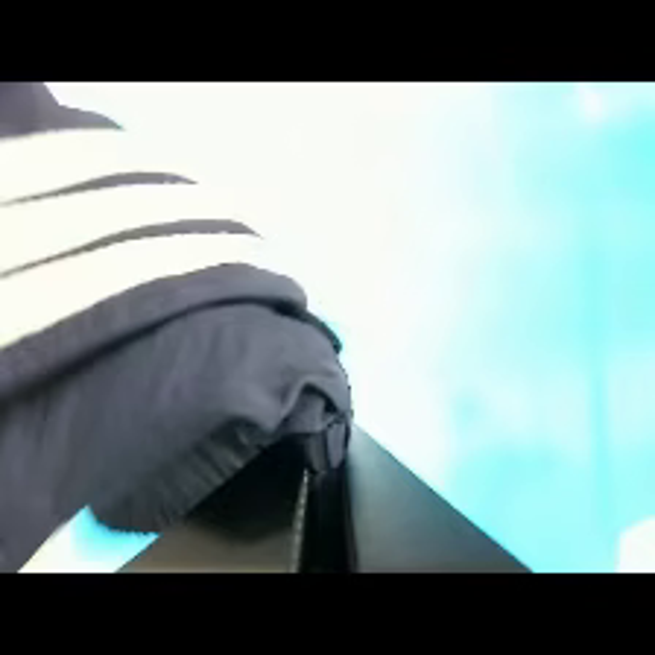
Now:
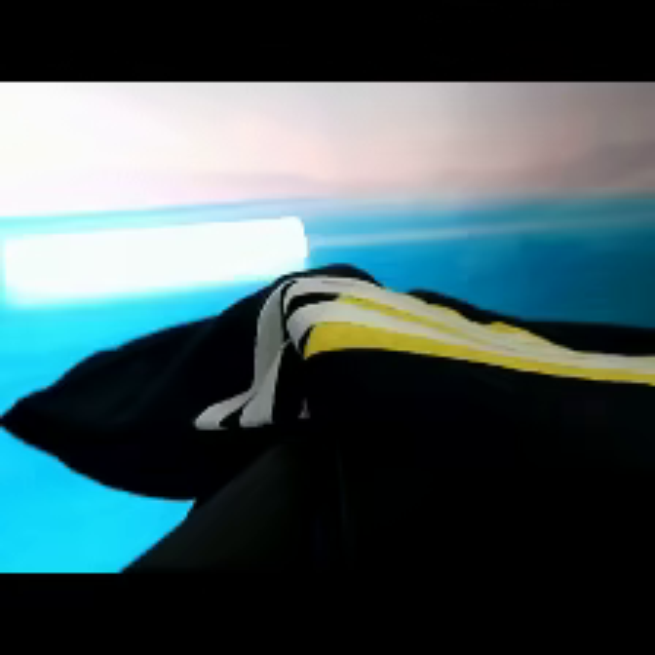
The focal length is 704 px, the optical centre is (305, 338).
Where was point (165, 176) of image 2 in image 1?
out of view
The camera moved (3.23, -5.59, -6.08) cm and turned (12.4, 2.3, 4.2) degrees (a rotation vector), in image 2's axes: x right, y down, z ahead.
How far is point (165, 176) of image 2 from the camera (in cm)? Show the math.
Match in image 1: out of view, so can't triangulate
Depth by eye ≈ 39.2 cm
